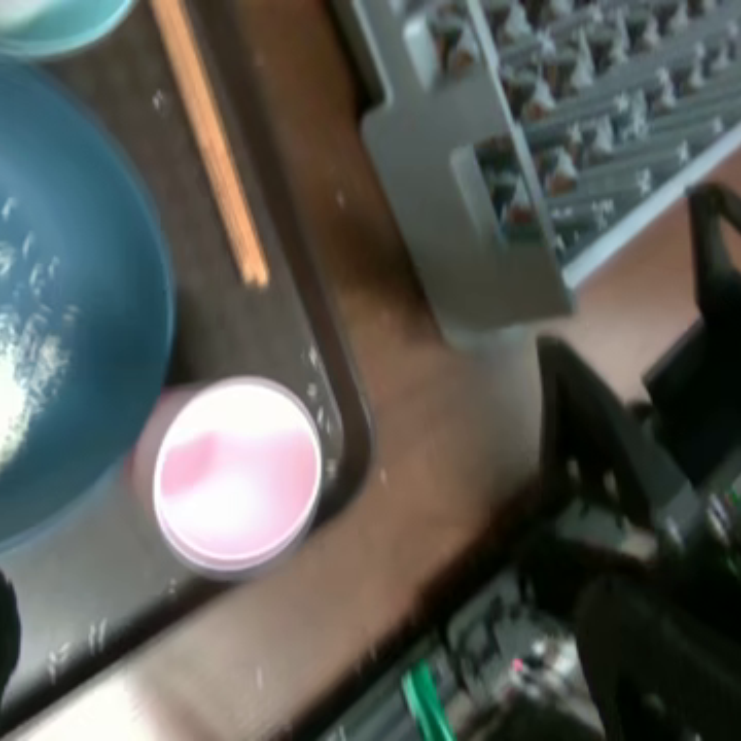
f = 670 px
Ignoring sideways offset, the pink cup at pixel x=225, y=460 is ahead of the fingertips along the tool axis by 19.2 centimetres.
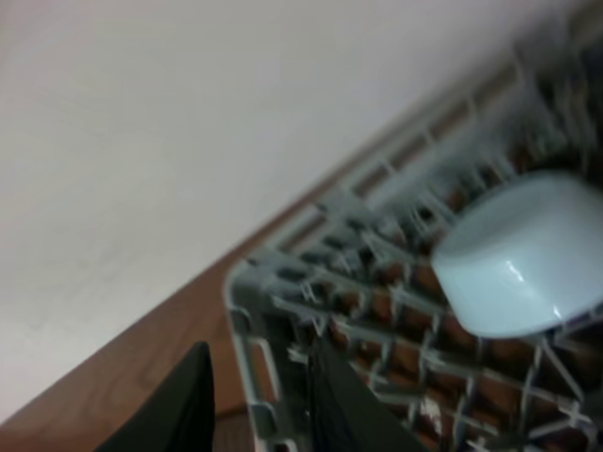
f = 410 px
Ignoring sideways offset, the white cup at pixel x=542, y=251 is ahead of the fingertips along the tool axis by 14.1 centimetres.
